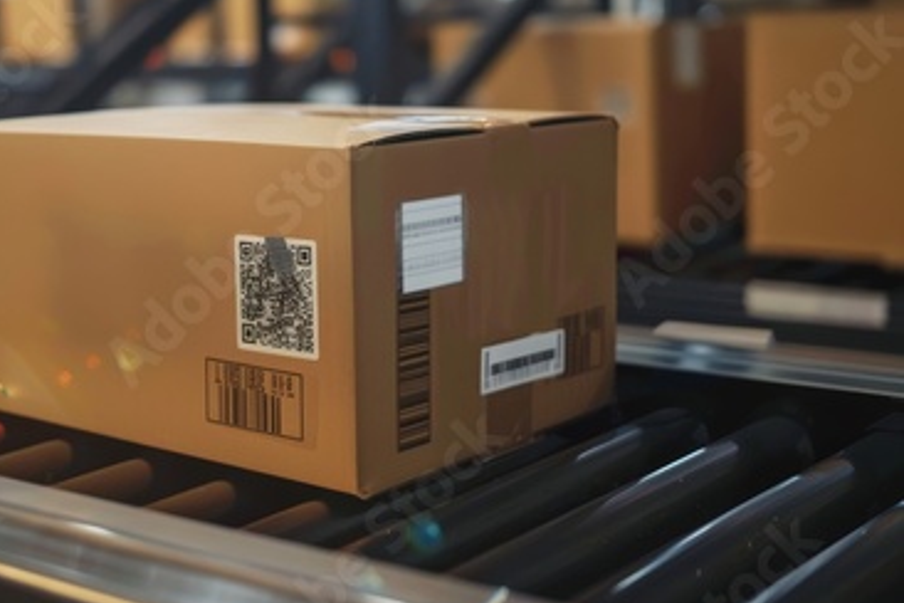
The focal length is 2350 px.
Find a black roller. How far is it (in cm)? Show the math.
Pixel: (645, 512)
Endpoints: (465, 577), (806, 436)
Apparent size = √((806 - 465)² + (577 - 436)²) = 369 px
Real size ≈ 25.1 cm
Depth = focal length · real size / apparent size = 2350 · 25.1 / 369 = 159.9 cm
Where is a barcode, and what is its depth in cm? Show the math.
Pixel: (413, 369)
Endpoints: (413, 446), (416, 295)
Apparent size = √((416 - 413)² + (446 - 295)²) = 151 px
Real size ≈ 10.2 cm
Depth = focal length · real size / apparent size = 2350 · 10.2 / 151 = 158.7 cm
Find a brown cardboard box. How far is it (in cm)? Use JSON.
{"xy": [285, 280], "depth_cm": 159.1}
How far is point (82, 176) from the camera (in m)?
1.72
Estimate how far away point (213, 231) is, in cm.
163.2
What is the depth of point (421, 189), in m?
1.58
